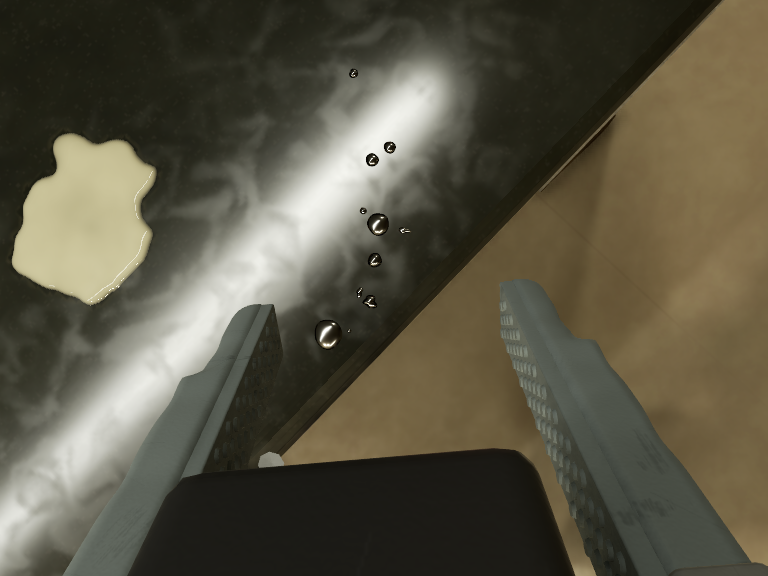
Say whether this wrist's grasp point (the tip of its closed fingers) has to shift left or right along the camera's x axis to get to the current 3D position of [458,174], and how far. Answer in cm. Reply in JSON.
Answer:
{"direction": "right", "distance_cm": 3.9}

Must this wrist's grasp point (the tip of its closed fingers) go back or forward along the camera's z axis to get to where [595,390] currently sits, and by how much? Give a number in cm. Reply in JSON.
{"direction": "back", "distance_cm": 5.9}

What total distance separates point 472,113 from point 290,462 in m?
1.03

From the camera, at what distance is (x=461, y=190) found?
1.036 ft

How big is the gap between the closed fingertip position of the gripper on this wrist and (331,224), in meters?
0.16

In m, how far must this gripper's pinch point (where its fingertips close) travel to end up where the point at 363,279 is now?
0.15

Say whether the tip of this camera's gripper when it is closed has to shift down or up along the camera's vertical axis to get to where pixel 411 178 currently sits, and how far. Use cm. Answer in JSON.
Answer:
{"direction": "up", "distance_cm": 6.8}

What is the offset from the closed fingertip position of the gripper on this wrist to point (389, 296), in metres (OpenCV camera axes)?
(0.002, -0.004, 0.147)

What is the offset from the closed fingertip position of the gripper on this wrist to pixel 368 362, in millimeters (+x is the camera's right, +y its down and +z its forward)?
(-10, 32, 153)

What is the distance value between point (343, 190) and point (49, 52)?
186mm

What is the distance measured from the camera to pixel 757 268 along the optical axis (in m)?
1.18

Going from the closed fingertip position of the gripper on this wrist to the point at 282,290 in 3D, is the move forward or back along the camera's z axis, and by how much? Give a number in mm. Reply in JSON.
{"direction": "forward", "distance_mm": 150}

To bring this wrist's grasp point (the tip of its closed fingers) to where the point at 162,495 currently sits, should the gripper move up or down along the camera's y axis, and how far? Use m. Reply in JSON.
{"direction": "down", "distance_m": 0.025}

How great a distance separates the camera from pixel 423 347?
1.21 m

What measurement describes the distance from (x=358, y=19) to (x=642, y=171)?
3.393 ft

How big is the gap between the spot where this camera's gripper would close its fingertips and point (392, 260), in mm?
149

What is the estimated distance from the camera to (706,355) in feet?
3.85

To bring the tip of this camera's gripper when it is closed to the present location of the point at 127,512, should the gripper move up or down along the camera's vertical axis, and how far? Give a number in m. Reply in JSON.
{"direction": "down", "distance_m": 0.026}

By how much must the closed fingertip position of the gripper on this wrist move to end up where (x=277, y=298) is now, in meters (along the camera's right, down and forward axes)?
(-0.059, -0.003, 0.150)

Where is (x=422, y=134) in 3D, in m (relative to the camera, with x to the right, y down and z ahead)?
(0.021, -0.083, 0.319)
